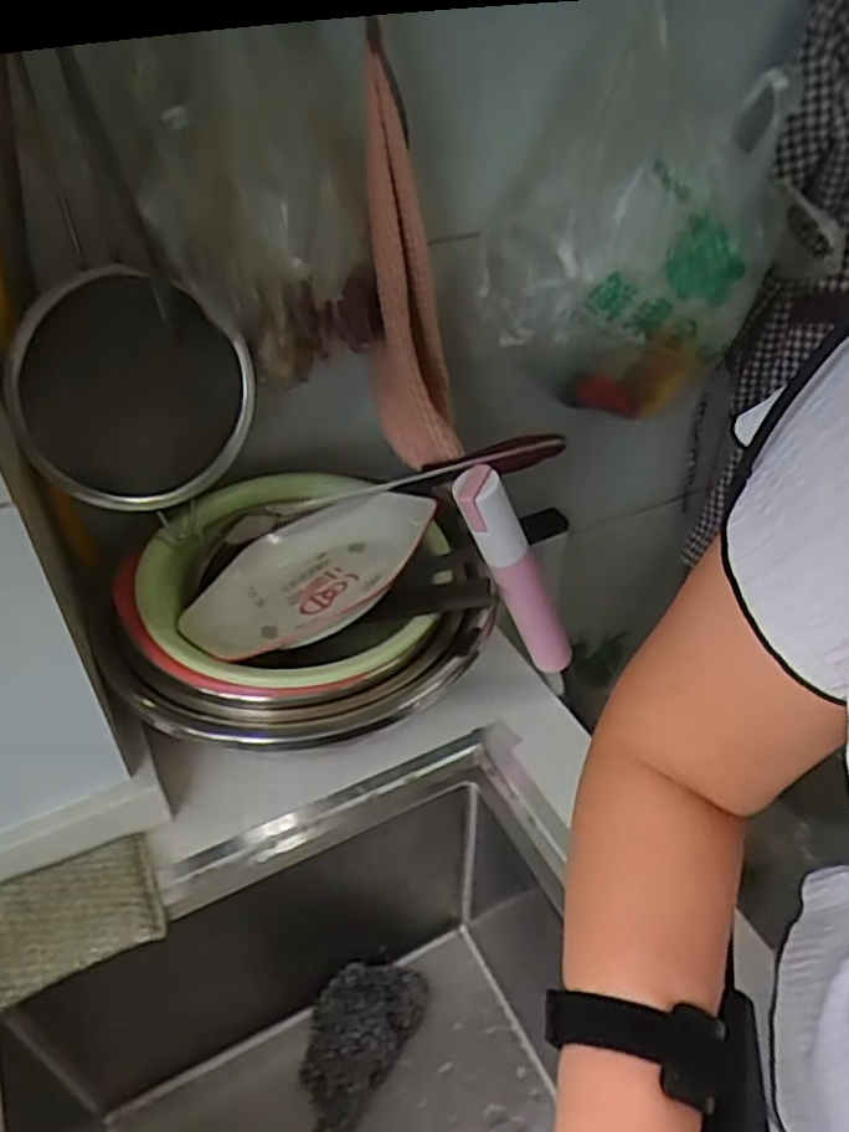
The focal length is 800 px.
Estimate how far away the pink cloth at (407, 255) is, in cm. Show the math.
Edges: (368, 27), (443, 462)
True size: about 35.3 cm
Size in pixels = sqrt((443 - 368)^2 + (462 - 27)^2) = 441 px
Depth = focal length * true size / size in pixels = 800 * 35.3 / 441 = 64.0 cm
